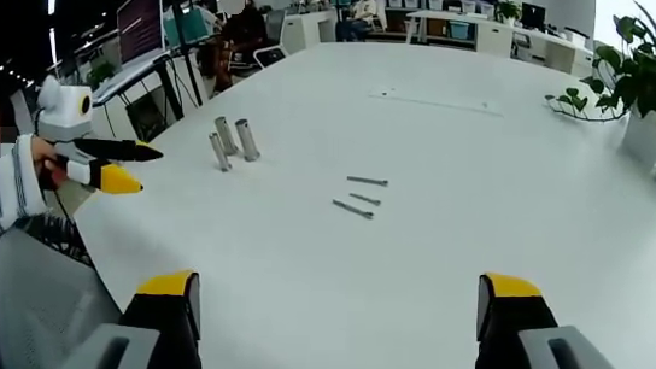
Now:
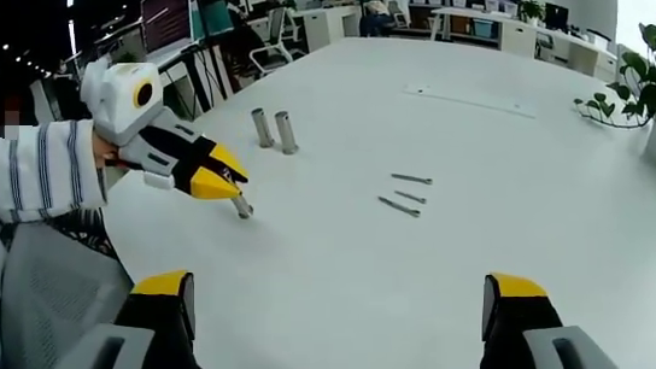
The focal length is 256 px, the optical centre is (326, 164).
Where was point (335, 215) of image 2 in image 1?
[290, 219]
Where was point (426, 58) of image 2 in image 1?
[397, 62]
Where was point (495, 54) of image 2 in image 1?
[469, 55]
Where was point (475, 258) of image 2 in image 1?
[431, 259]
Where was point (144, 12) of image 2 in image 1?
[119, 22]
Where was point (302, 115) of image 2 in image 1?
[266, 122]
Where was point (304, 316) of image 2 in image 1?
[258, 317]
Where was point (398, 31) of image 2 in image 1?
[374, 36]
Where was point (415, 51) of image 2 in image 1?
[386, 55]
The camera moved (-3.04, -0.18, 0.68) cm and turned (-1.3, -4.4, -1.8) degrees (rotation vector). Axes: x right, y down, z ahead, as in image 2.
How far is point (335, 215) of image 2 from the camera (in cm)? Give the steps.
Same point in image 1: (290, 219)
Lens distortion: small
With the camera's turn undone = (290, 219) rotated by (1.3, 4.4, 1.8) degrees = (308, 212)
Shift in x = 308 - 335 = -27 px
Pixels from centre = 308 - 326 = -18 px
Depth = (focal length * move right - pixels from centre * move ahead) / shift = (256 * (-3.04) - (-18) * 0.68) / (-27) = (-778.24 - (-12.24)) / (-27) = -766 / (-27) = 28.4 cm
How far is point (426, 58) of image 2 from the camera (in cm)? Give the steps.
Same point in image 1: (397, 62)
Lens distortion: too large to triangulate
Depth: about 71.2 cm
